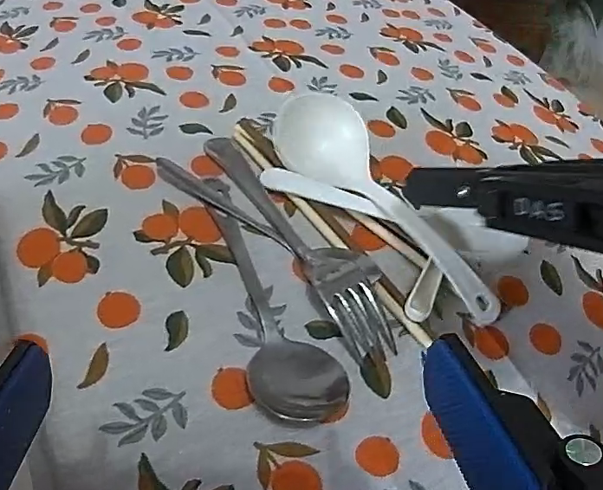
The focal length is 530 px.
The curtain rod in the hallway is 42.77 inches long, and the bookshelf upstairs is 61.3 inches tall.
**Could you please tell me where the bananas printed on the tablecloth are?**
The tablecloth is actually printed with oranges and leaves, not bananas.

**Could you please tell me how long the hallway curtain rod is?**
The hallway curtain rod is 42.77 inches long.

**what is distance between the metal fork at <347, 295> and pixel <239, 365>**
Best guess: 6.2 cm.

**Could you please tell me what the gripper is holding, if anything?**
Nothing that I can see

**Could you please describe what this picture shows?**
A pile of utensils, including metal and white pieces and wooden chopsticks, lies on a patterned tablecloth with parts of a gripper at the edges.

